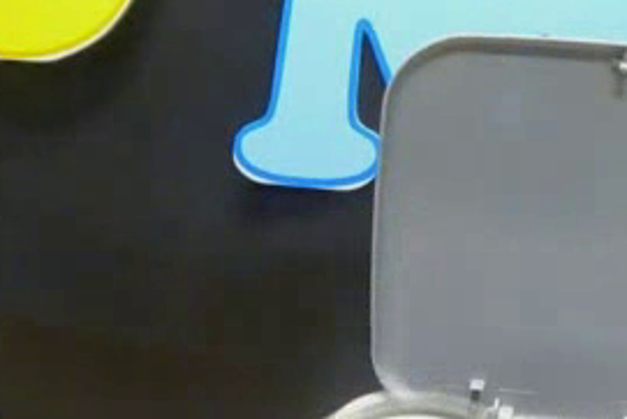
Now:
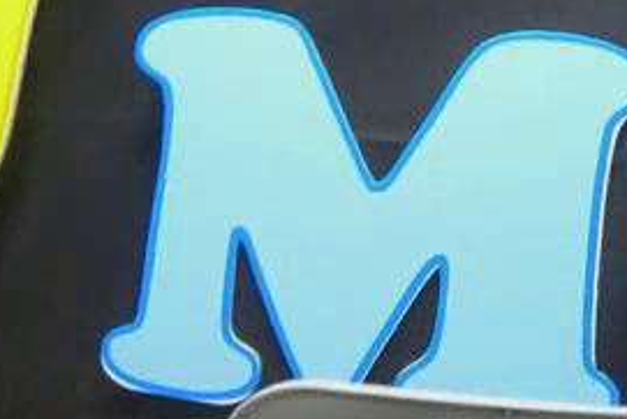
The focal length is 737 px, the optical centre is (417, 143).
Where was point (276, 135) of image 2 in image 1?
out of view
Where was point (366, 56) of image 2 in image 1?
out of view
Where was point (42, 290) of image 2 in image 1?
[173, 105]
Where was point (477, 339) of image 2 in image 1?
hidden
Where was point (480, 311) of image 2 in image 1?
hidden
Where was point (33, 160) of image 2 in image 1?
out of view
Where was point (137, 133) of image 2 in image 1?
out of view
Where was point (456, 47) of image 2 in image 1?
out of view
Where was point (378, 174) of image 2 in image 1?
out of view
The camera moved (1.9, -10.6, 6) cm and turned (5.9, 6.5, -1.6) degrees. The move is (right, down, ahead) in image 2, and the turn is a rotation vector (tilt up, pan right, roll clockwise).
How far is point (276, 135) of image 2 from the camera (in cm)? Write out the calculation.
Match in image 1: out of view, so can't triangulate
Depth by eye ≈ 46.2 cm
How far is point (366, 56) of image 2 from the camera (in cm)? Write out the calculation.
Match in image 1: out of view, so can't triangulate
Depth by eye ≈ 47.2 cm
